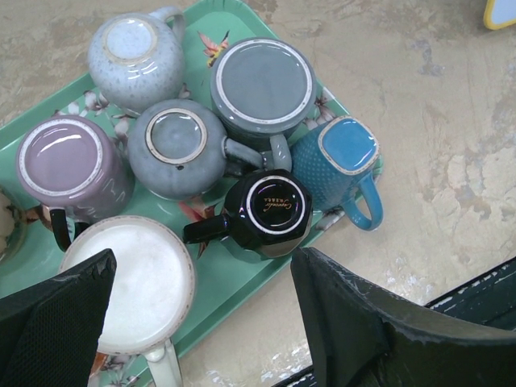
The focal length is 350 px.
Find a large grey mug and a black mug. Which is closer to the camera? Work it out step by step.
Large grey mug: pixel (263, 81), depth: about 32.8 cm
Black mug: pixel (265, 217), depth: about 27.2 cm
Compare the depths: 27.2 < 32.8
Closer: black mug
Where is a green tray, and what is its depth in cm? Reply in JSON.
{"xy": [232, 277], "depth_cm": 36.7}
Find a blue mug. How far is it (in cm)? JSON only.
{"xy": [334, 153], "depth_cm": 29.2}
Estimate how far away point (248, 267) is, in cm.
37.0
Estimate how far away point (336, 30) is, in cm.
44.9
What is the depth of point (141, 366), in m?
0.34
